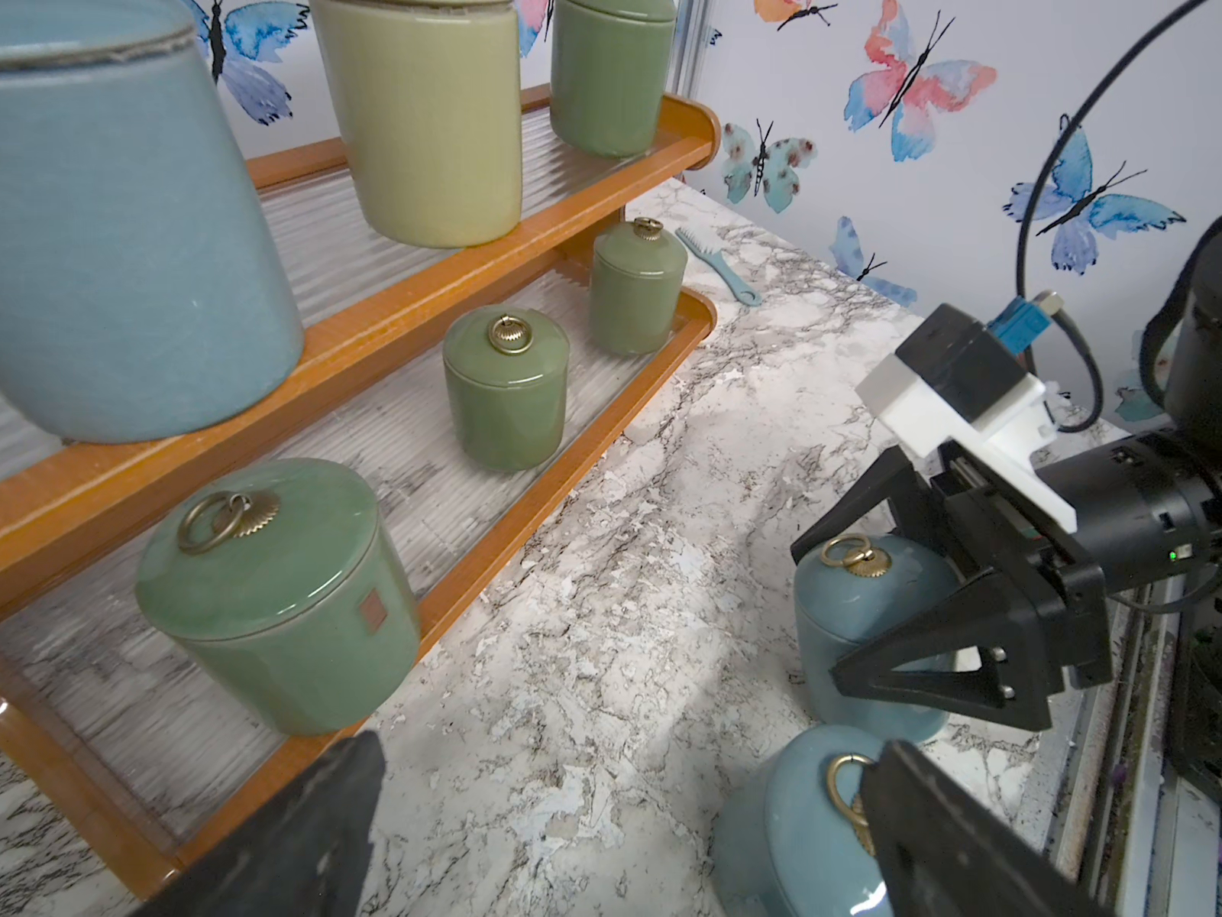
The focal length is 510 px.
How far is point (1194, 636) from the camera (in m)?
0.356
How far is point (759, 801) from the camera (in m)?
0.195
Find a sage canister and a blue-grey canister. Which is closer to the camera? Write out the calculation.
Sage canister: at (272, 581), depth ≈ 17.4 cm
Blue-grey canister: at (73, 234), depth ≈ 11.0 cm
Comparison: 11.0 < 17.4
Answer: blue-grey canister
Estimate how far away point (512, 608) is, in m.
0.301
